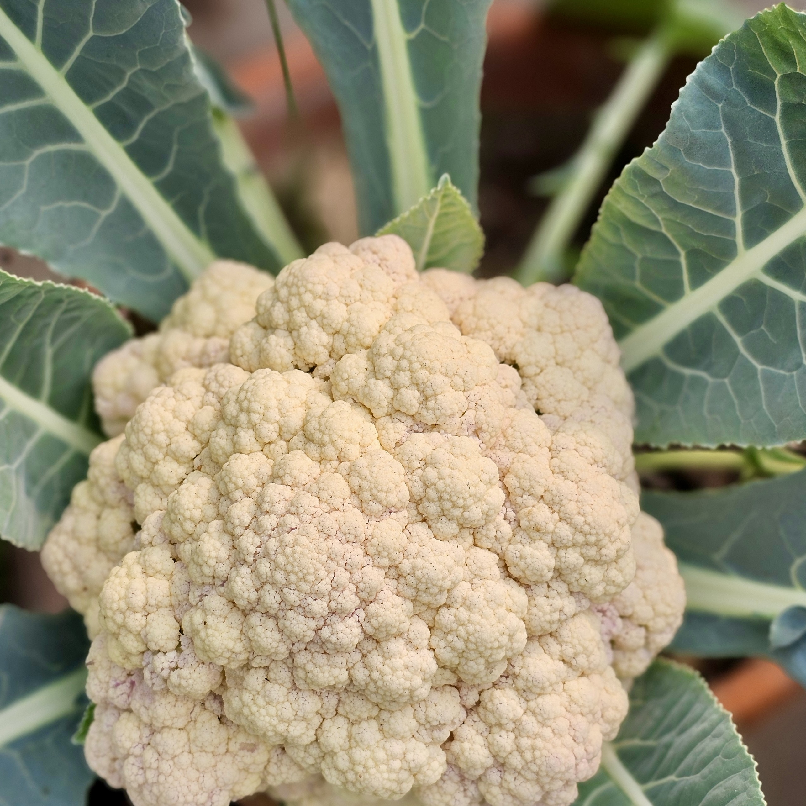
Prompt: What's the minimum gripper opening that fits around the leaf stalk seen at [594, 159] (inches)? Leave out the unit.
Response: 0.5

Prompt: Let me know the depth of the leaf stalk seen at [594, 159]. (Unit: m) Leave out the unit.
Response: 0.461

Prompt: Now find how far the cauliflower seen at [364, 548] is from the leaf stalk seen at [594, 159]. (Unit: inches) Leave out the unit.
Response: 9.3

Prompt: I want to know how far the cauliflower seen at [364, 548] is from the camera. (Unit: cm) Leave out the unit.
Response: 29.2

